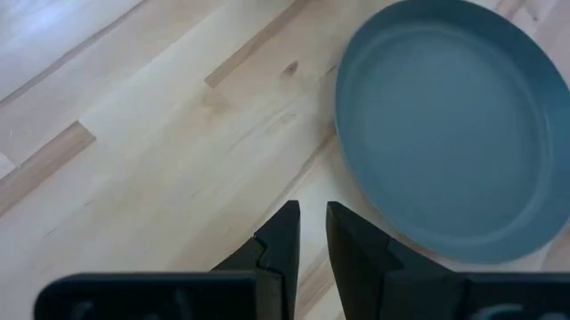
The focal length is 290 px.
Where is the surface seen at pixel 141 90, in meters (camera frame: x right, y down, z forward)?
(-0.125, -0.062, 0.245)

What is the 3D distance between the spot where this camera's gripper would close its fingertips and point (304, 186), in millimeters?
144

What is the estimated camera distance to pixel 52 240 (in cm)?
21.0

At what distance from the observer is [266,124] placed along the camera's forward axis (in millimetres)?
258

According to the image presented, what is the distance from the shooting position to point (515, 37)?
0.307 metres

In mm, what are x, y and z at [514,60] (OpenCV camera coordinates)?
(252, -114, 316)

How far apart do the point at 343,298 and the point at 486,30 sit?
1.159 feet

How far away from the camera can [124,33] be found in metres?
0.253

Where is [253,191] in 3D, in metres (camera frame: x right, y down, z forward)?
(-0.029, 0.024, 0.244)

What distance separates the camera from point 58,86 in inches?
9.20

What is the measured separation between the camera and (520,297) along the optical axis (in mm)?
35

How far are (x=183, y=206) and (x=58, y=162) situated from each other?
0.335 ft

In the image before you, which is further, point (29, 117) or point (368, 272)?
point (29, 117)

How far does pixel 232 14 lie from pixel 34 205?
230 millimetres

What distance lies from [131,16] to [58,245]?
0.201 meters

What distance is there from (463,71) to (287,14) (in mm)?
198

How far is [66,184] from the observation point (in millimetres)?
220

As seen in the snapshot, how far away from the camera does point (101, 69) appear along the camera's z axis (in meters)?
0.243

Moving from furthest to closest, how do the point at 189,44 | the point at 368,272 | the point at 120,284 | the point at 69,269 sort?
the point at 189,44, the point at 69,269, the point at 368,272, the point at 120,284

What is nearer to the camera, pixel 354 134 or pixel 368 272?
pixel 368 272

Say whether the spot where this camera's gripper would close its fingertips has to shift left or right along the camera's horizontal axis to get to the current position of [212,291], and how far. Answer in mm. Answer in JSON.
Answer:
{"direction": "left", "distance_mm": 19}

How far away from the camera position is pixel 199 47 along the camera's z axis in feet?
0.862

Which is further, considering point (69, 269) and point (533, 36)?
point (533, 36)

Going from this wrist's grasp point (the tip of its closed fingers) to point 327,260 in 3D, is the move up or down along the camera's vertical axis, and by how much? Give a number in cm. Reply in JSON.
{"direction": "down", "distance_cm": 6.3}

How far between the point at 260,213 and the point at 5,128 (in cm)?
20.8

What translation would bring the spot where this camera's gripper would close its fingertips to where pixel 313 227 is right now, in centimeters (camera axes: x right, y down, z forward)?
(1.2, 3.6, 13.7)

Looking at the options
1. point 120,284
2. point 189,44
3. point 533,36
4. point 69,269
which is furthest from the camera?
point 533,36
